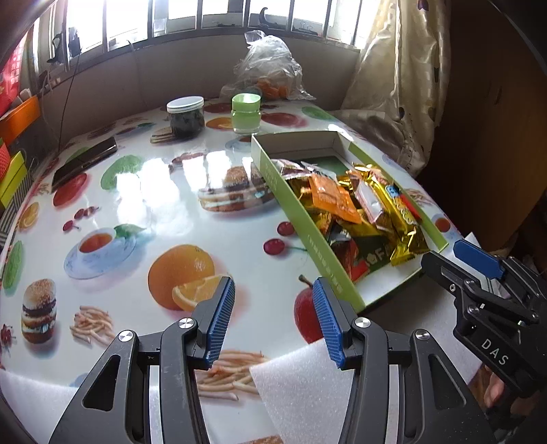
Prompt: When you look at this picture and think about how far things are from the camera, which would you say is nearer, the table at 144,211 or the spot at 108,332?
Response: Depth-wise, of the table at 144,211 and the spot at 108,332, the nearer is the spot at 108,332.

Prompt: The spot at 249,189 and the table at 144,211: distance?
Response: The Euclidean distance from the spot at 249,189 to the table at 144,211 measures 13.1cm.

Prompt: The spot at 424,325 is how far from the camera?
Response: The camera sees the spot at 424,325 at a depth of 14.9cm.

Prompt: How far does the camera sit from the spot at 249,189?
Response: In this image, the depth of the spot at 249,189 is roughly 24.9cm.

